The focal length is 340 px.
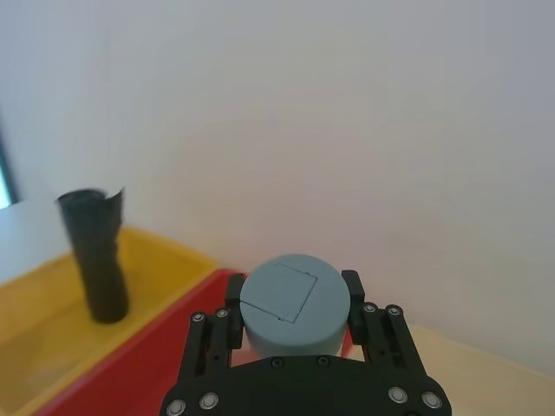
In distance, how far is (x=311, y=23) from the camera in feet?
1.083

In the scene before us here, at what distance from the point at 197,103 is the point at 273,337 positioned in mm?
396

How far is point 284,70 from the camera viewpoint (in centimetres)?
36.9

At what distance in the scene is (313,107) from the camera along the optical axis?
36.7 centimetres

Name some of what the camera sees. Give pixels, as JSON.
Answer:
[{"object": "bag", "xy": [97, 256]}]

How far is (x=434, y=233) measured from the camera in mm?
347

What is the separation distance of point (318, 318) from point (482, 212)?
24.5 centimetres

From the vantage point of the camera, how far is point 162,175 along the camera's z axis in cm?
55.5

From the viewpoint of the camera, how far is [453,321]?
0.372 m

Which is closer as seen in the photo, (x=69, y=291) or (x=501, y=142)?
(x=501, y=142)

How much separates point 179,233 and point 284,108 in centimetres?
28.6

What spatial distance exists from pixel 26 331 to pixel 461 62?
19.12 inches

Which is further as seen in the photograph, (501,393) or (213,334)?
(501,393)

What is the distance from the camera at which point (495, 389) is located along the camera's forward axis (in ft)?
0.989

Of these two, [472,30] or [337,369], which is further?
[472,30]

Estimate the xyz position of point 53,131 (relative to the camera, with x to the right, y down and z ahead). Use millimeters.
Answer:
(-447, -153, 668)

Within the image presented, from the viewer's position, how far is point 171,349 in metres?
0.307

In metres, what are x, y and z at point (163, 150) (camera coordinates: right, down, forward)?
(-0.183, -0.092, 0.538)
